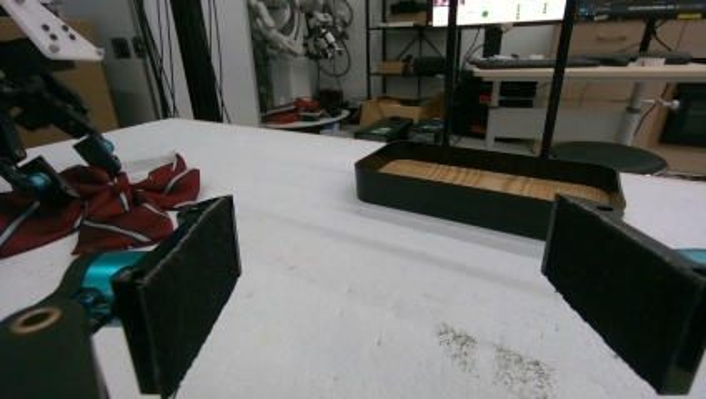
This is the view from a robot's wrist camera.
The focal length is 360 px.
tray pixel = [492, 195]
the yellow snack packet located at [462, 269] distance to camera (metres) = Not found.
